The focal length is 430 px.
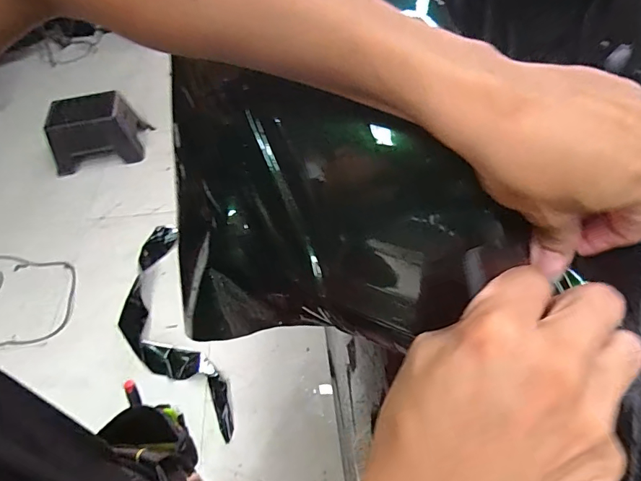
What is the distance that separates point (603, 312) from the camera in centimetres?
16.0

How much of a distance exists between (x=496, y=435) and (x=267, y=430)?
1332mm

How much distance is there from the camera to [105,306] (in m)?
1.618

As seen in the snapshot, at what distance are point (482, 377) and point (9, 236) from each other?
7.486ft

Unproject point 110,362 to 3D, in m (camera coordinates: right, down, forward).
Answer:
(-0.717, 0.416, 1.476)

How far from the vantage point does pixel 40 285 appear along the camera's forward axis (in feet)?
5.614

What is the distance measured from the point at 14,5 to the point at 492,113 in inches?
7.96

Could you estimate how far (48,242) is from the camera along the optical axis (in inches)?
73.27

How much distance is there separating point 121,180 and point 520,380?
215.3 cm

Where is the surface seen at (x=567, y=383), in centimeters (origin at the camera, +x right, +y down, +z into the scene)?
(8.1, 4.7, 14.2)

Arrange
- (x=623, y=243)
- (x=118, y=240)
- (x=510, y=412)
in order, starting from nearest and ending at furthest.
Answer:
(x=510, y=412) < (x=623, y=243) < (x=118, y=240)

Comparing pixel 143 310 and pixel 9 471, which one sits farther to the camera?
pixel 143 310

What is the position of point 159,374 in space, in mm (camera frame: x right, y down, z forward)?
(-549, 455, 1467)

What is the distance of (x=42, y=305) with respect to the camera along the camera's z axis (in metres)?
1.630

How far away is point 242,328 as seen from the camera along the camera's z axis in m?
0.304

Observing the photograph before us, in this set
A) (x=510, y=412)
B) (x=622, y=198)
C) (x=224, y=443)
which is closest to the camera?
(x=510, y=412)

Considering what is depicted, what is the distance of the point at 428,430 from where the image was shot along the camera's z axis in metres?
0.152

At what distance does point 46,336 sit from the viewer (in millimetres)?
1532

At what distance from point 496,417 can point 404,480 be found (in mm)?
41

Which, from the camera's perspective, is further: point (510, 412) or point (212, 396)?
point (212, 396)

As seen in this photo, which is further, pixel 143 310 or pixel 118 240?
pixel 118 240

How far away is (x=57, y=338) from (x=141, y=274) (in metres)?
0.354

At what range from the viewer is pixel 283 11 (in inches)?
6.64
